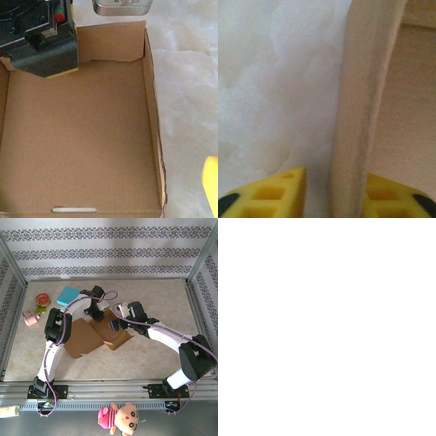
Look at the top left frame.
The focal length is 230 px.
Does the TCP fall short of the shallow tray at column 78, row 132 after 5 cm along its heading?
Yep
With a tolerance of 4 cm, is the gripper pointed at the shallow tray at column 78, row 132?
Nope
